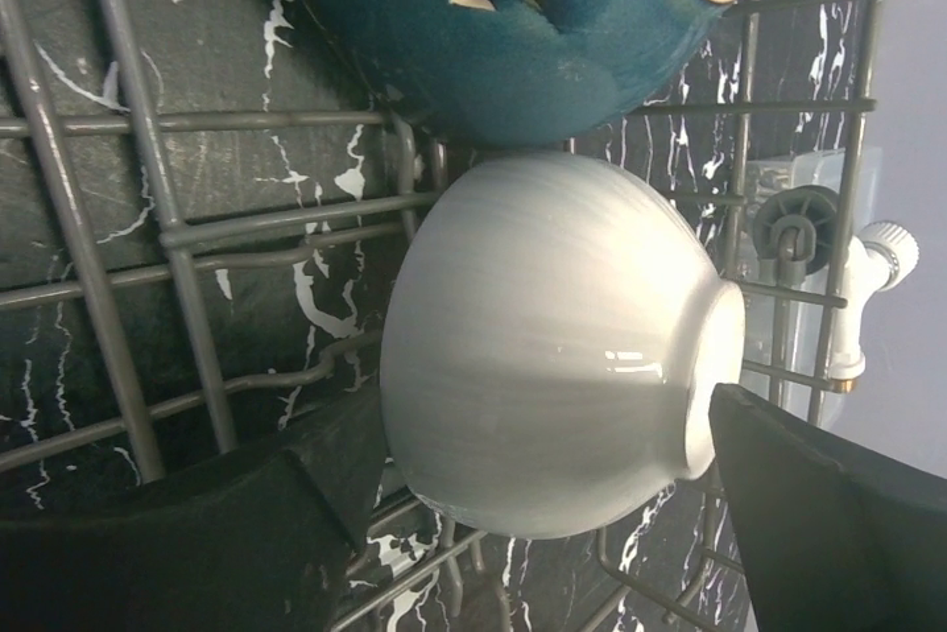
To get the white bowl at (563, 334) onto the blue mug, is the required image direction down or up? Up
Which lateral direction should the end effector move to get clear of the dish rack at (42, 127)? Right
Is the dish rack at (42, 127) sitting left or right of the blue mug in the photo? Left
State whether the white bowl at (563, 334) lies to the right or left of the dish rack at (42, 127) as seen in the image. Right
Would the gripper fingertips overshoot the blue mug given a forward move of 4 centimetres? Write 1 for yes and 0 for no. 1
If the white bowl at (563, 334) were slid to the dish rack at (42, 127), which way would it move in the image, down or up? Up
